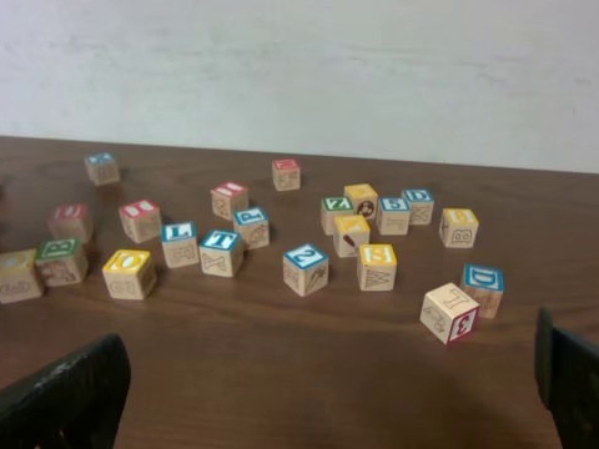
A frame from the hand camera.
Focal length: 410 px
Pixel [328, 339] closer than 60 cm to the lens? Yes.
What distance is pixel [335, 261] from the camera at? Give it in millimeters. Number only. 390
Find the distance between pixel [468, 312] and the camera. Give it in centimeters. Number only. 29.0
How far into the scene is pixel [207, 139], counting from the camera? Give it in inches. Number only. 24.6
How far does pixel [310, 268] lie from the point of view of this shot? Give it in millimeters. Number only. 335
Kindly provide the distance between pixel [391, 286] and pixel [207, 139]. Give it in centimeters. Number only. 39.7
